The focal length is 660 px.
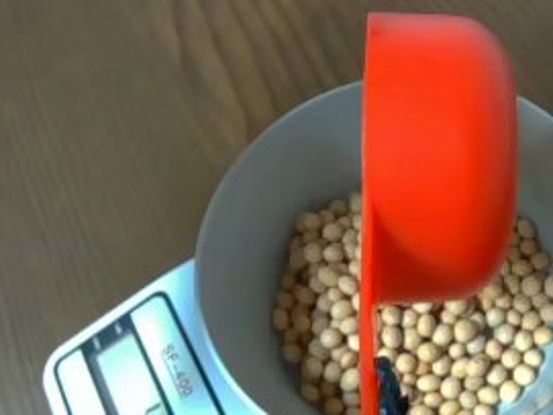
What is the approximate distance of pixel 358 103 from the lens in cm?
21.4

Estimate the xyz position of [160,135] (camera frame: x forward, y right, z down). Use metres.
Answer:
(0.338, -0.055, -0.034)

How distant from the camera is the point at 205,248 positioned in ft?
0.650

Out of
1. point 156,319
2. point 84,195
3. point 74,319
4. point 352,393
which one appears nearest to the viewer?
point 352,393

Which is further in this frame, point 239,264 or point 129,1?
point 129,1

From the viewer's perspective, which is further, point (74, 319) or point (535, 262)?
point (74, 319)

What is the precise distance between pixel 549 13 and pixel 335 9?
107mm

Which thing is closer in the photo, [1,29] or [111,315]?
[111,315]

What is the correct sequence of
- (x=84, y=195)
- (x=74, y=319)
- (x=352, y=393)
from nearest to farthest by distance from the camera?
(x=352, y=393), (x=74, y=319), (x=84, y=195)

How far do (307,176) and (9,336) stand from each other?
163 millimetres

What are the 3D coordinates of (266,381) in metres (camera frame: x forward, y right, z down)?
(0.193, -0.003, 0.051)

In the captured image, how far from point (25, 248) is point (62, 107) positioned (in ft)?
0.267

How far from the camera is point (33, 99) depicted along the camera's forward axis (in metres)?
0.374

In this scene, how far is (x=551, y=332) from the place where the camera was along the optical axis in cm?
19.4

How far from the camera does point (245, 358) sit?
0.191 meters

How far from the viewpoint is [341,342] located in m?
0.205

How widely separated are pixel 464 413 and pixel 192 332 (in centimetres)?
11.0

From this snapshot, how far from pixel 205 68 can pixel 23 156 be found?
0.101 m

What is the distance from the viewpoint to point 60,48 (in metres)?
0.389

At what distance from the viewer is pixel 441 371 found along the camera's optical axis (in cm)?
19.7

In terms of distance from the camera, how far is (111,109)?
0.356 meters

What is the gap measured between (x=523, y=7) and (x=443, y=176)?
259 mm

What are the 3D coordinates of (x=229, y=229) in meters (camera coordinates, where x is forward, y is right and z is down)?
(0.208, -0.014, 0.007)
